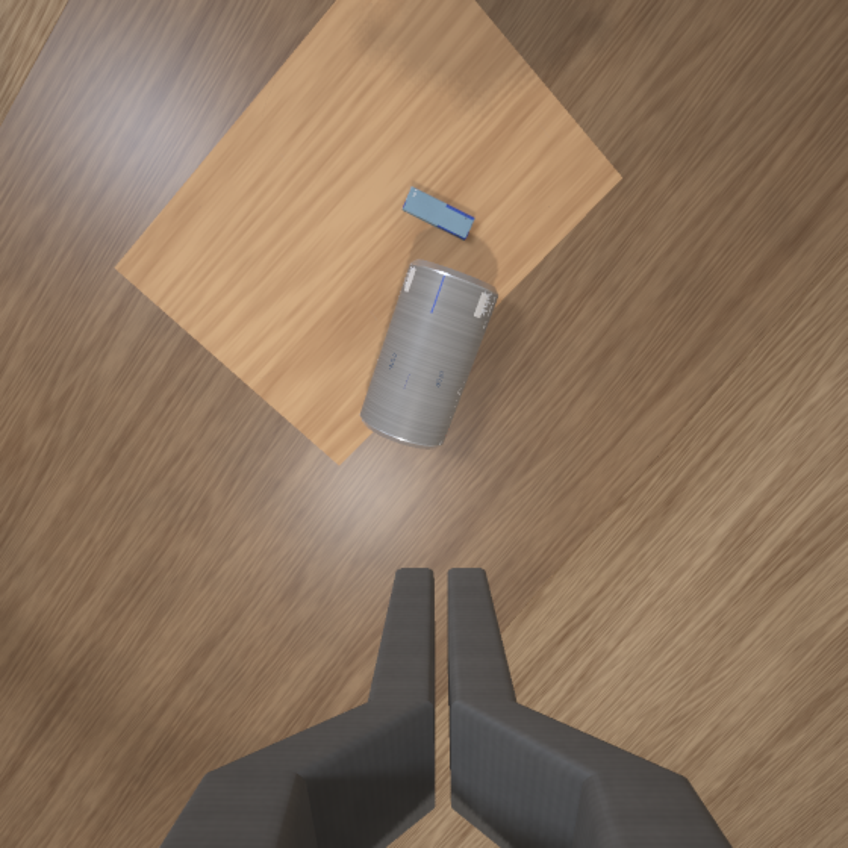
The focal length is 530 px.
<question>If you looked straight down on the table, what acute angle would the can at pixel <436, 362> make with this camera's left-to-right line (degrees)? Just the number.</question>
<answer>70</answer>
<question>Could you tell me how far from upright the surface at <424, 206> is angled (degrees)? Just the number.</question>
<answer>89</answer>
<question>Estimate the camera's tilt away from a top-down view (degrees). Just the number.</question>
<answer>14</answer>
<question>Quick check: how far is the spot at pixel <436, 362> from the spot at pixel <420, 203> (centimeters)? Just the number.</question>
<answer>12</answer>
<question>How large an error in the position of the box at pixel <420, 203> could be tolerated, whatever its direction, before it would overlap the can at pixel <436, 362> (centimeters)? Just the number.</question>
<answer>3</answer>
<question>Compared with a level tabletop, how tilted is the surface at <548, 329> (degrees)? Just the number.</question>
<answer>0</answer>
